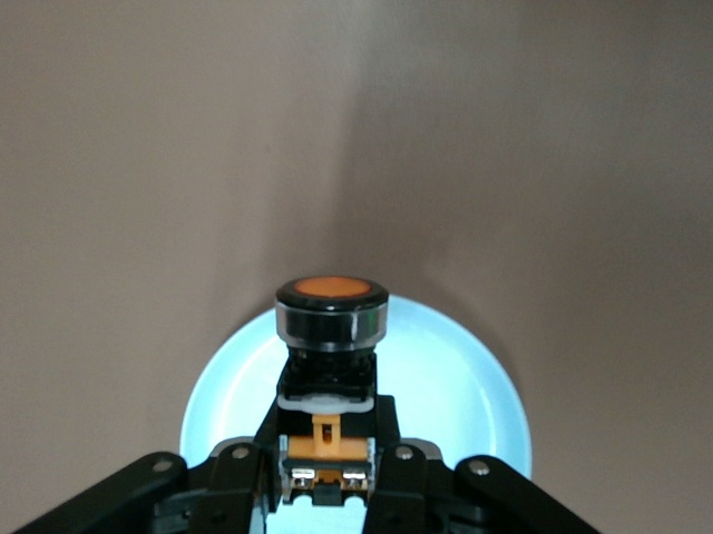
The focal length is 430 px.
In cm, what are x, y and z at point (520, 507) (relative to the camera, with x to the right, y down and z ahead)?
(3.6, 5.2, 9.5)

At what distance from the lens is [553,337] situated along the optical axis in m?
0.237

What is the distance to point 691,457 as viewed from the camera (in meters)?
0.242

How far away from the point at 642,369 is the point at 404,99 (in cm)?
19.7

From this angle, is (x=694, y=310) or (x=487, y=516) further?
(x=694, y=310)

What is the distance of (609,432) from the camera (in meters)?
0.241

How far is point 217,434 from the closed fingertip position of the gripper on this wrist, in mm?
100

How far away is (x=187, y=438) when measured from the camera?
228 millimetres

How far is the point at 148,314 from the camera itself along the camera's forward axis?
24.0 cm

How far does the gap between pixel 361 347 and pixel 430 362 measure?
11.4 centimetres

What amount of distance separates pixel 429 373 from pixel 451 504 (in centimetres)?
12.6

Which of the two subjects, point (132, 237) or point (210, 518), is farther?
point (132, 237)

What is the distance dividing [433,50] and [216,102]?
117 millimetres

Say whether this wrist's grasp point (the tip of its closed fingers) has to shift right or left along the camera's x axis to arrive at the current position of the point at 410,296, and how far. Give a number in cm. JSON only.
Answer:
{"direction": "right", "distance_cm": 3.8}

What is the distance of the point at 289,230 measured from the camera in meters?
0.234

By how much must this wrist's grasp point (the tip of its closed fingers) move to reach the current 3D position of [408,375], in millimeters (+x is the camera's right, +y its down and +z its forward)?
(36, -6, 68)

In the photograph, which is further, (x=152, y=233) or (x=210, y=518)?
(x=152, y=233)

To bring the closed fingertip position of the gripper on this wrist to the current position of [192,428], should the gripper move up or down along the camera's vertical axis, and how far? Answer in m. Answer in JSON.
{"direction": "down", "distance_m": 0.022}

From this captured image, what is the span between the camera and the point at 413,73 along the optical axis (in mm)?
225

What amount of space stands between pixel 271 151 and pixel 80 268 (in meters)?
0.125

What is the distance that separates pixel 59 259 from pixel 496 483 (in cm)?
24.8

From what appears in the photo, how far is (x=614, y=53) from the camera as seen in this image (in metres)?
0.222

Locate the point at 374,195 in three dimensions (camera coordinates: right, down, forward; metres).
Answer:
(0.008, -0.041, 0.231)

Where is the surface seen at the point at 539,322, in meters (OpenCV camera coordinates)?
(0.099, 0.028, 0.236)

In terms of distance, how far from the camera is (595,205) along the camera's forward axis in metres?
0.229
